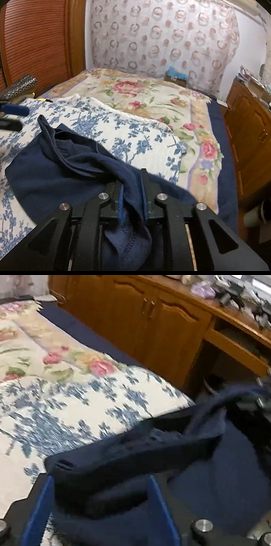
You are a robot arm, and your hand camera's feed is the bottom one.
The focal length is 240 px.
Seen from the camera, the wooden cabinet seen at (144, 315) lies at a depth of 1.39 meters.
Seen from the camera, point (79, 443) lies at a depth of 0.25 meters.
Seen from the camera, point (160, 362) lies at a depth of 1.45 meters.
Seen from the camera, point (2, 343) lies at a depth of 0.82 meters.
